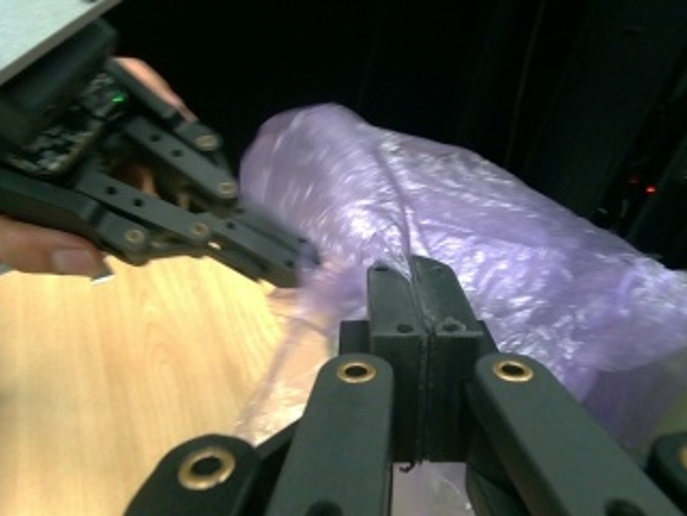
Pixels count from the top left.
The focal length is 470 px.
Find the distance between the spot at (651,194) and the spot at (207,82).
A: 2.03 metres
B: 0.90 metres
C: 1.35 metres
C
Is the spot at (651,194) more than 3 metres from where the picture was taken?
A: No
B: Yes
A
For the spot at (20,254) and the spot at (685,162), whose distance to the camera is larger?
A: the spot at (685,162)
B: the spot at (20,254)
A
Given the spot at (31,355) and the spot at (370,336), return the one farther from the camera.
A: the spot at (31,355)
B: the spot at (370,336)
A
Depth to the spot at (207,82), please.
A: 2.65 metres
B: 1.23 metres
C: 0.57 metres
B
Tell me the distance between the camera and the spot at (290,50).
A: 0.71 metres
B: 1.26 metres
B
